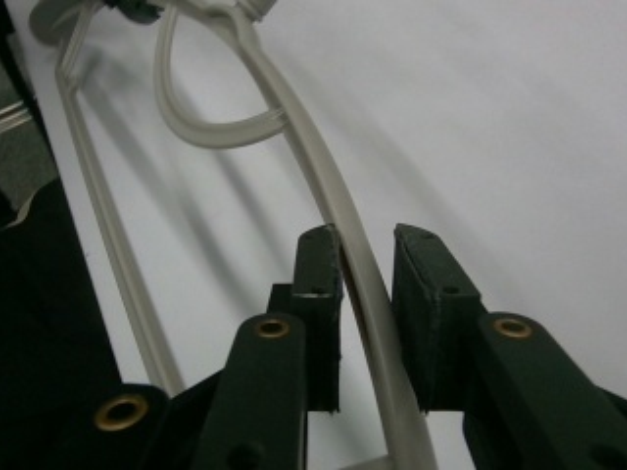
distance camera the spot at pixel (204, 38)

11.7 inches

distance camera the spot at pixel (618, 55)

9.8 inches

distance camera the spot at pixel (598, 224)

7.8 inches

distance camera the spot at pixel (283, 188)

9.0 inches

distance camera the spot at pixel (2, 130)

46.0 inches

